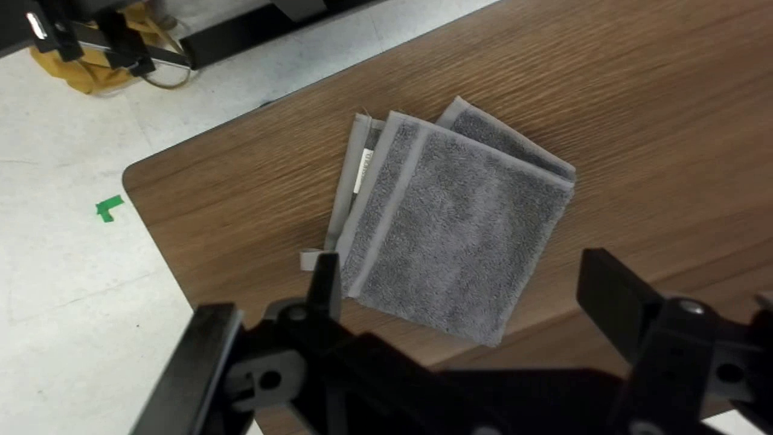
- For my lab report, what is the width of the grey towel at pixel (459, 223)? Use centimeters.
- 16.3 centimeters
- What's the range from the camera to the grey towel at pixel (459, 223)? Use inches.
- 14.3 inches
